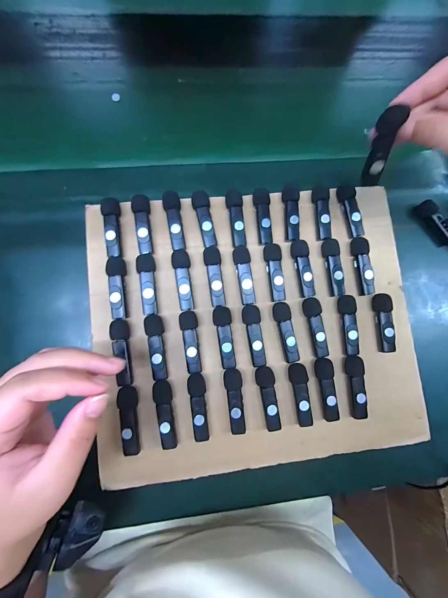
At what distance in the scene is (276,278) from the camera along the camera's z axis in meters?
0.282

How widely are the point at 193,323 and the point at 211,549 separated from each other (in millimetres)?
206

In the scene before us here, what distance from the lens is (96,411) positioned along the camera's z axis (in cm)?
15.5

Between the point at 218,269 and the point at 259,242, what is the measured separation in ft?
0.191

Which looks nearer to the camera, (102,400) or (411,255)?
(102,400)

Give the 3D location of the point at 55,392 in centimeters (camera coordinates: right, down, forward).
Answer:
(-9.4, 5.2, 14.6)

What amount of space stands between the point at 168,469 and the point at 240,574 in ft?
0.337

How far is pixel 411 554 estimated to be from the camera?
460mm

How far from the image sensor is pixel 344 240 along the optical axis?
30.7 centimetres

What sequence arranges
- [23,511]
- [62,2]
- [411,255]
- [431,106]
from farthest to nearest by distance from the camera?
[62,2], [411,255], [431,106], [23,511]

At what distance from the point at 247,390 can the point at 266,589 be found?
145mm

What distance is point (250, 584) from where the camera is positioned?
18.9cm

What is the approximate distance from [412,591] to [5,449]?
2.308 feet

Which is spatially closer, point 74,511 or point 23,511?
point 23,511

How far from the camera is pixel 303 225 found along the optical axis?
0.312 m

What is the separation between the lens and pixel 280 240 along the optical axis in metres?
0.304

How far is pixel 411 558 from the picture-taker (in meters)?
0.462

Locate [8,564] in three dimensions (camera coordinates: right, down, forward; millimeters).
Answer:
(-146, 179, 177)

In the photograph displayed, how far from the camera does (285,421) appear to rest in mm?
279

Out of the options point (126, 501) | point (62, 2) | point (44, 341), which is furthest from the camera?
point (62, 2)

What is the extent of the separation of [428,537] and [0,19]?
1.224 metres

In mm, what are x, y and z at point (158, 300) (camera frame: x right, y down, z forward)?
(-70, 2, 280)
